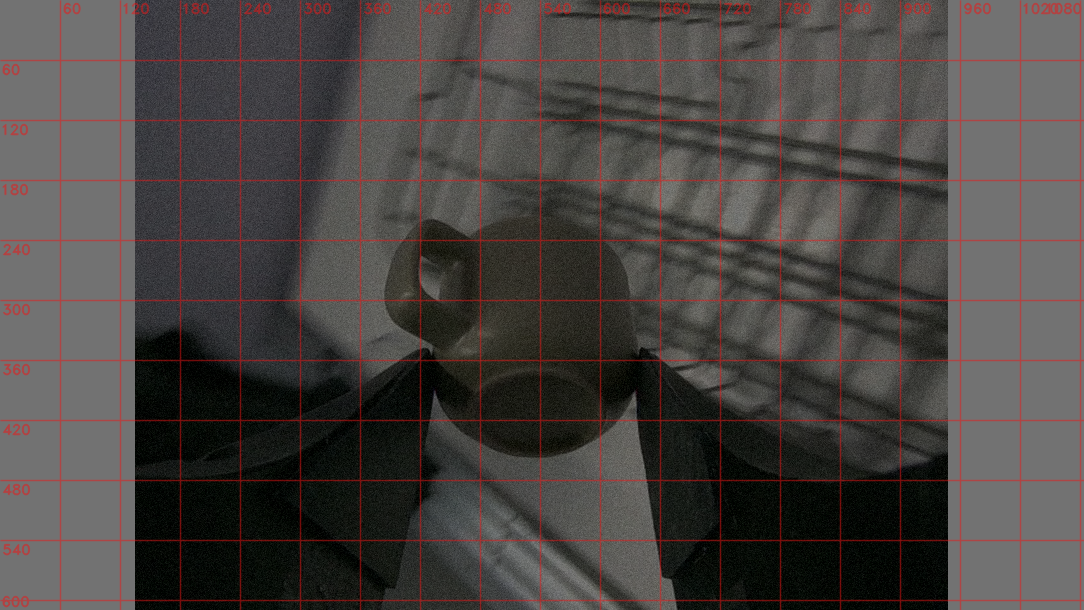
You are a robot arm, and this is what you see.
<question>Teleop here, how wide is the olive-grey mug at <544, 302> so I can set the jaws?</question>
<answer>60 millimeters</answer>
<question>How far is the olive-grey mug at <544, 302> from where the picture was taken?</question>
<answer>133 millimeters</answer>
